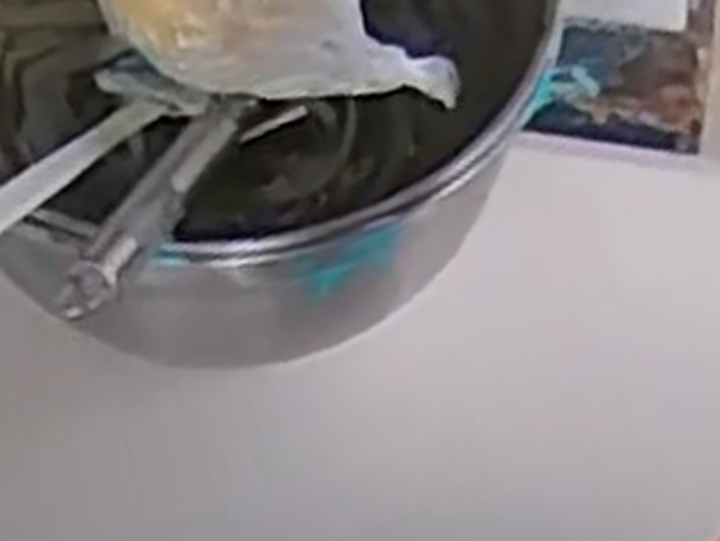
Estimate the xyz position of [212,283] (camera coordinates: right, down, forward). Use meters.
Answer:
(-0.052, 0.005, 0.612)

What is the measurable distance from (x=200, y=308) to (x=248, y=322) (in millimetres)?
25

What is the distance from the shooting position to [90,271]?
54.2 centimetres

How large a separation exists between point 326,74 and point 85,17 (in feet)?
0.655

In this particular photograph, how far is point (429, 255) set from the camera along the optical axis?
0.669m

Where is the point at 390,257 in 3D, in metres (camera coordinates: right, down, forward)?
(0.011, -0.005, 0.629)

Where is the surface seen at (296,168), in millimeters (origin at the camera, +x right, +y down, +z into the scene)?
(-26, -42, 724)

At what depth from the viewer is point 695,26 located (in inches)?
34.06

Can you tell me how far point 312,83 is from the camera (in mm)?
600

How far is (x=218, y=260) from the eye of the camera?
587 mm

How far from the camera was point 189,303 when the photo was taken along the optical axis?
0.624m

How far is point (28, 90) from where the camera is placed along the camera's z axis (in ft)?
2.393

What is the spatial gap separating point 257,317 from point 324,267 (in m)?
0.048

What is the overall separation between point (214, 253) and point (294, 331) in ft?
0.304

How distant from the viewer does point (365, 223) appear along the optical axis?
1.948 ft

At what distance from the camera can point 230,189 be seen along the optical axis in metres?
0.717
